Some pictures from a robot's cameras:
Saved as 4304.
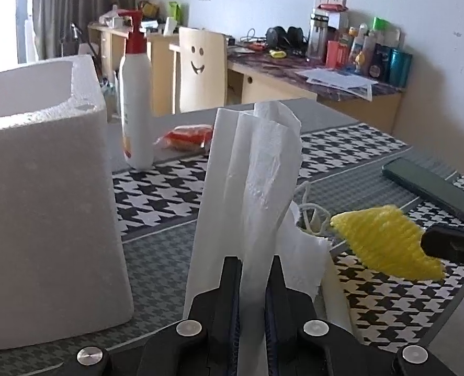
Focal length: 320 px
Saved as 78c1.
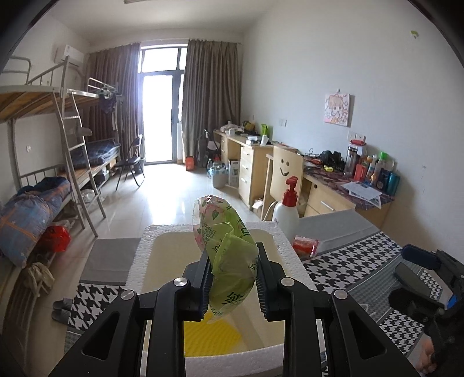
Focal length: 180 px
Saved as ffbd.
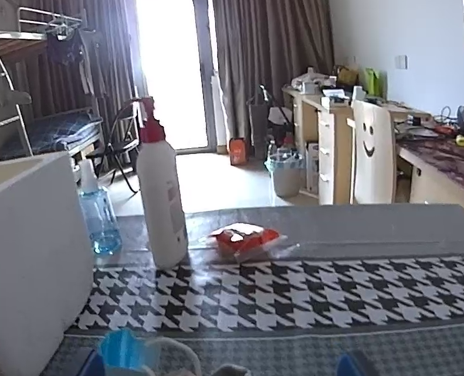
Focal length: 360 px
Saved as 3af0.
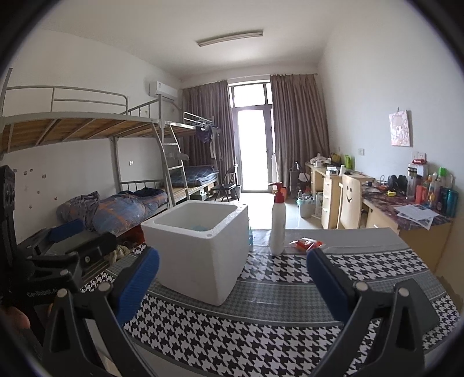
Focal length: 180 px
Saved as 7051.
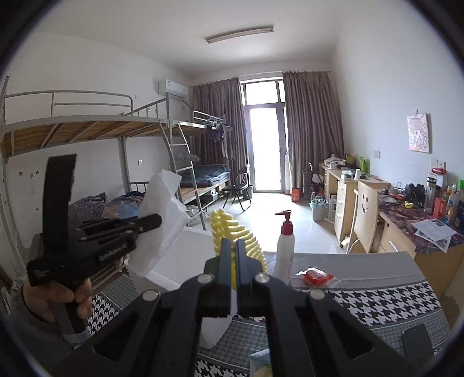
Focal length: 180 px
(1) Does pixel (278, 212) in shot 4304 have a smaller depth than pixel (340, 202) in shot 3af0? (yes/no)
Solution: Yes.
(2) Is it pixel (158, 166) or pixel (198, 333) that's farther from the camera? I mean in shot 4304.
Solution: Pixel (158, 166).
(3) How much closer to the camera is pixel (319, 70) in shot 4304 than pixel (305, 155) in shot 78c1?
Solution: 14.7 inches.
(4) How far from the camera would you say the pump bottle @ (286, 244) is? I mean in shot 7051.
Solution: 14.4 inches.
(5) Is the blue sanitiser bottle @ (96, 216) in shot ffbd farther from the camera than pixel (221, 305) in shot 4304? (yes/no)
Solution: Yes.
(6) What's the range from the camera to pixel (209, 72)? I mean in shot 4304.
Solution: 47.2 inches.
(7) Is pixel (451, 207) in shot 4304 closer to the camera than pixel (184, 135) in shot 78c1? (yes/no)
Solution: Yes.
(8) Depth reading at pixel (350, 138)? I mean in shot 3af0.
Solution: 84.6 inches.
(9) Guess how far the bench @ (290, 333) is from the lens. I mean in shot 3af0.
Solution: 8.7 inches.
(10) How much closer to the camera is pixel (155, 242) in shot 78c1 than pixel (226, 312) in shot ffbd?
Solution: 5.5 inches.
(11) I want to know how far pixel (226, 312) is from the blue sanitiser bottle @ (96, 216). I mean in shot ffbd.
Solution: 8.7 inches.
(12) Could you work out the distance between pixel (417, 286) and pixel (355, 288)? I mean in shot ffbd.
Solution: 2.9 inches.
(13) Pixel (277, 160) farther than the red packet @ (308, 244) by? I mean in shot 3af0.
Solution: 128.5 inches.
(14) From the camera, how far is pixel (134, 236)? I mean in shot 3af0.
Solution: 72.3 inches.
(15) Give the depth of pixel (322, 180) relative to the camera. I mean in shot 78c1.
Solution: 37.0 inches.
